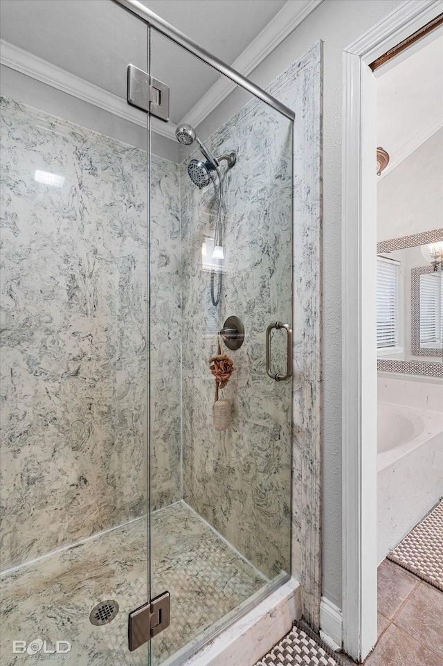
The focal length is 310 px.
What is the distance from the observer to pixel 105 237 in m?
1.21

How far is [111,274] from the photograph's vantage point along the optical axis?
123 centimetres

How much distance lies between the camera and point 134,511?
4.14 feet

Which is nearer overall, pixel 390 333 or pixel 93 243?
pixel 93 243

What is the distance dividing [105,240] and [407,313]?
2450 mm

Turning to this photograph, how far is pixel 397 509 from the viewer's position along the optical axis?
5.25 feet

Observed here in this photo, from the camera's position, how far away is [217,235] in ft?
4.18

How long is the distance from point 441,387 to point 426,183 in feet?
5.18

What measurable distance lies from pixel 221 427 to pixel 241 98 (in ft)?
4.47

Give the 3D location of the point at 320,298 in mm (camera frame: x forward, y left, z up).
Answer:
(1168, -368, 129)

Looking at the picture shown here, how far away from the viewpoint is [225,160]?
1.27 meters

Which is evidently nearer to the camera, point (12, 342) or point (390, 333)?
point (12, 342)

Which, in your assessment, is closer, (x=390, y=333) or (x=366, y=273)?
(x=366, y=273)

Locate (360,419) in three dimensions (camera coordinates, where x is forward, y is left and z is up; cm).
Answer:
(106, -47, -29)

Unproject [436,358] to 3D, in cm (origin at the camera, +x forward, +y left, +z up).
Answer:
(243, -167, -20)

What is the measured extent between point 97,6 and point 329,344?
1.32 meters

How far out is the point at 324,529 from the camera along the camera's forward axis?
115 centimetres

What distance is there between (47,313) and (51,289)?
0.32ft

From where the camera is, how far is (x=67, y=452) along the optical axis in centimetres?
133

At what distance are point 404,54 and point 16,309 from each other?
5.21 feet

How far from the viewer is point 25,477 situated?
124 centimetres
